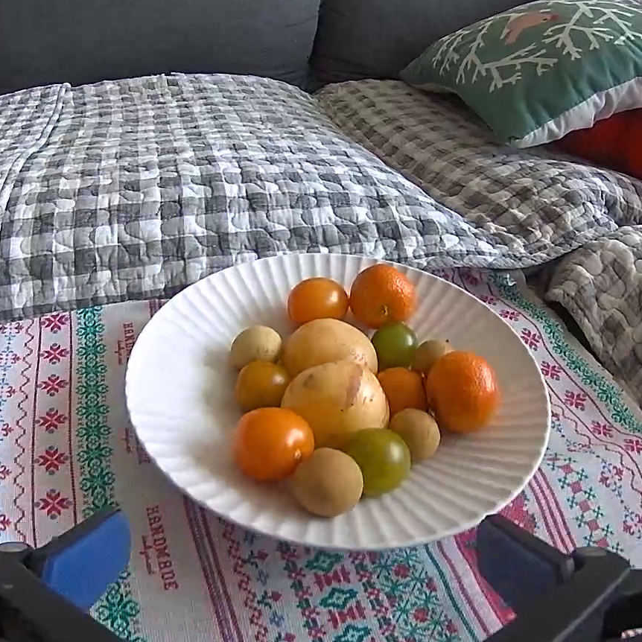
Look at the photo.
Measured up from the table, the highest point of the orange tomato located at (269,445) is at 5 centimeters.
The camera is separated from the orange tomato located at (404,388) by 27 centimeters.
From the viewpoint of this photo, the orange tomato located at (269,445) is 23 centimeters away.
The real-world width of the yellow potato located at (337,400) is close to 4 centimeters.
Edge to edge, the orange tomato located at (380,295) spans 4 centimeters.
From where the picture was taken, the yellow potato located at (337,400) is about 24 centimeters away.
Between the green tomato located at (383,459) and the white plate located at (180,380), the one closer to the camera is the green tomato.
